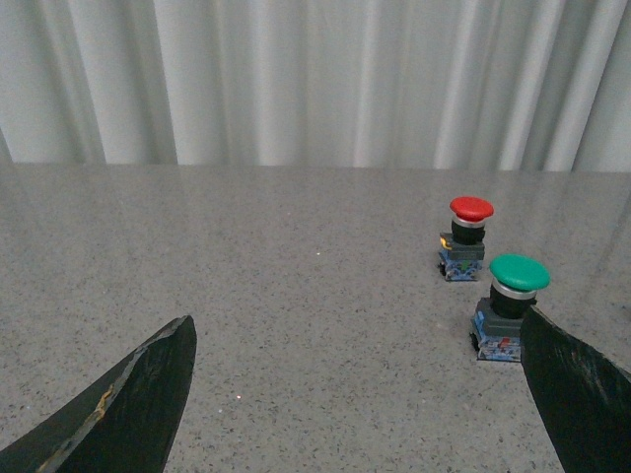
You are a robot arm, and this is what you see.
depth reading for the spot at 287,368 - 28.7 centimetres
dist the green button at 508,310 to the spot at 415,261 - 14.9 centimetres
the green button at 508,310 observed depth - 27.4 centimetres
